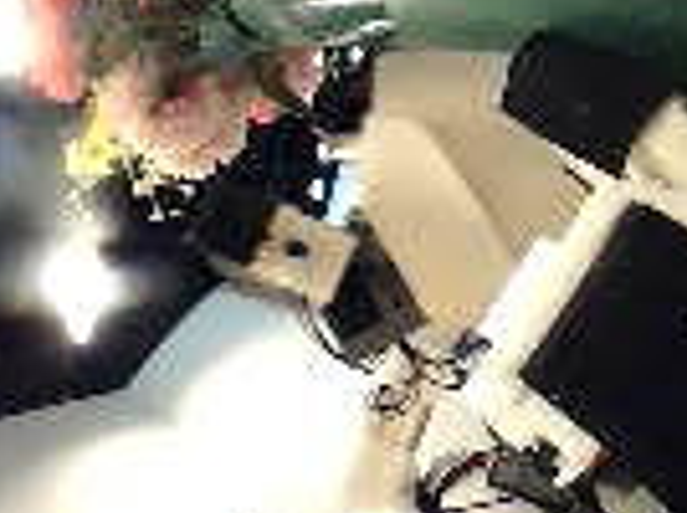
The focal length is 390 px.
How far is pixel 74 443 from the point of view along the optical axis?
1748 millimetres

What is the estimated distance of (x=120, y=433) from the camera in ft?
6.309

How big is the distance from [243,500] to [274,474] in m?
0.212

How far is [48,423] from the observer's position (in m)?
1.851

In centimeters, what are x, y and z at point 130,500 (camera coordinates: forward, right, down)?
(148.0, -107.0, 109.3)

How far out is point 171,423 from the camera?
2.068 metres

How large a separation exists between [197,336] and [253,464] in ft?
4.239

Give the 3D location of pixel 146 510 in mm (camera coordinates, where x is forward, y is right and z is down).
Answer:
(1449, -977, 1125)

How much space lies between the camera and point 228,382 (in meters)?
2.373

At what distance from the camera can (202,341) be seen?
2752 mm

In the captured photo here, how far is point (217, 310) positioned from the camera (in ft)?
10.097

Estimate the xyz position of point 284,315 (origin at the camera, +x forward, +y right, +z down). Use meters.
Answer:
(3.005, -0.464, 0.444)

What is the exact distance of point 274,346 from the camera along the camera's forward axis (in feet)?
8.739

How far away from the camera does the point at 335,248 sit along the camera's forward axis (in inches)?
5.59
